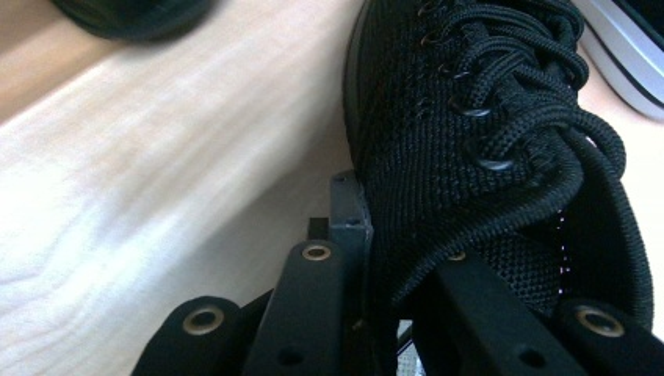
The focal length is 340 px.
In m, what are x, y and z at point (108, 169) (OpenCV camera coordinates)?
(-0.104, -0.009, 0.157)

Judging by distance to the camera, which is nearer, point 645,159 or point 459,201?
point 459,201

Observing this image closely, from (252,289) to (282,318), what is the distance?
104mm

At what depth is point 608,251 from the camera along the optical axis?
8.2 cm

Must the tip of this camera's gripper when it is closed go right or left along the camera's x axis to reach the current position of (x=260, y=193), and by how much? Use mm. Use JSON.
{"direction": "left", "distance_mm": 44}

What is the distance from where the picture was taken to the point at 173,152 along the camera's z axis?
16.3 cm

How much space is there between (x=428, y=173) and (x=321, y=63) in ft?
0.395

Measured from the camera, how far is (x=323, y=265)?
7.0cm

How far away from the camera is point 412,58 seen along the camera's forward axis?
103mm

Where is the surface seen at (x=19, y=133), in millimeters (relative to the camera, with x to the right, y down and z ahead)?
(-145, -25, 156)

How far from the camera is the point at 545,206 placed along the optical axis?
0.234 ft

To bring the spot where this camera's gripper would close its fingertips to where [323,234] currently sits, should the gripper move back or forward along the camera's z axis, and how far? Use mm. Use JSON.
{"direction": "back", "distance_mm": 21}

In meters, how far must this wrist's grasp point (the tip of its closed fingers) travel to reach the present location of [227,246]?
0.074

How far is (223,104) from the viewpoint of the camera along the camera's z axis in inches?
6.71

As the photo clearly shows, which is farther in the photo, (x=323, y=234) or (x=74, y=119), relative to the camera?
(x=74, y=119)

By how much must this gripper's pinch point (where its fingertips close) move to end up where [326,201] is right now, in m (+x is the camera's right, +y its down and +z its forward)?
(-0.012, -0.001, 0.052)

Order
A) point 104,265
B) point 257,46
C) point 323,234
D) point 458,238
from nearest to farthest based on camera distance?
1. point 458,238
2. point 323,234
3. point 104,265
4. point 257,46

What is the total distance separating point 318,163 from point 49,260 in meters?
0.126

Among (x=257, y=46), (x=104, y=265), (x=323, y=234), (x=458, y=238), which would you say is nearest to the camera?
(x=458, y=238)

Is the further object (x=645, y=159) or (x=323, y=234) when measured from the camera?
(x=645, y=159)

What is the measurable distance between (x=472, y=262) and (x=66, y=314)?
0.164 meters

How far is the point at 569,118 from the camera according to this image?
3.31 inches

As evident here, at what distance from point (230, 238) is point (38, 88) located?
0.115m

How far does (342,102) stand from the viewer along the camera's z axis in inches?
7.02

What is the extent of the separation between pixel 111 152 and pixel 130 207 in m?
0.028

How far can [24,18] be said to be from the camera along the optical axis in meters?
0.163

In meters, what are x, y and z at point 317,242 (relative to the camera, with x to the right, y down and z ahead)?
(-0.003, 0.012, 0.078)
